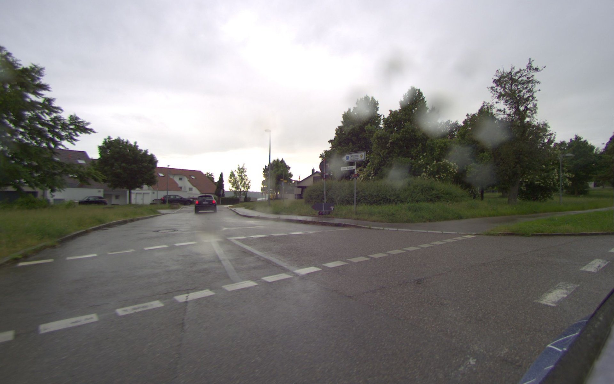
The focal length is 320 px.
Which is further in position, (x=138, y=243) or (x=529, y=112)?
(x=529, y=112)

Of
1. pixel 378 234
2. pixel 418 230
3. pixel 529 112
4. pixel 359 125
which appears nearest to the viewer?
pixel 378 234

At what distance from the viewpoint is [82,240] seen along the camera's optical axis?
316 inches

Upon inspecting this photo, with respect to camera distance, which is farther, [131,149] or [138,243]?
[131,149]

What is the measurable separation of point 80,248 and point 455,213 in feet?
47.6

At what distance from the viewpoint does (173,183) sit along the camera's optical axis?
73502 millimetres

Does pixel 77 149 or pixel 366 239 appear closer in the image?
pixel 366 239

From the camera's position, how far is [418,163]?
23.3 metres

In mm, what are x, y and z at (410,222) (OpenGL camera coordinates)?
(4456, -1373, -13096)

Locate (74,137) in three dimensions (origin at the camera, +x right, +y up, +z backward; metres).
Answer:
(-13.05, 2.78, -18.14)

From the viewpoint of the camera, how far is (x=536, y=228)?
10.9m

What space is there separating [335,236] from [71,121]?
1757 cm

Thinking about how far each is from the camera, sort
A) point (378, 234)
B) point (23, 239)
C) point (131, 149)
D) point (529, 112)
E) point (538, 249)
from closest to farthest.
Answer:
point (23, 239) < point (538, 249) < point (378, 234) < point (529, 112) < point (131, 149)

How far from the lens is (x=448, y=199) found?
18.4 meters

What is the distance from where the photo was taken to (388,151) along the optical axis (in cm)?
2549

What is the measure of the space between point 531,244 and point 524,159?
1454cm

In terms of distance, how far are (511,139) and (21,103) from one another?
1072 inches

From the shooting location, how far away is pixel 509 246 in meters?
8.32

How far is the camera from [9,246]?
6395mm

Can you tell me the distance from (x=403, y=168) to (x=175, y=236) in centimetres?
1920

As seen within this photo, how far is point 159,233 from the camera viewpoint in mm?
8893

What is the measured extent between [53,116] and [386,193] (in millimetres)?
19004

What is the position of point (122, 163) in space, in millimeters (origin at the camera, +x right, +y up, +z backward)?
(-19098, 2493, -33505)
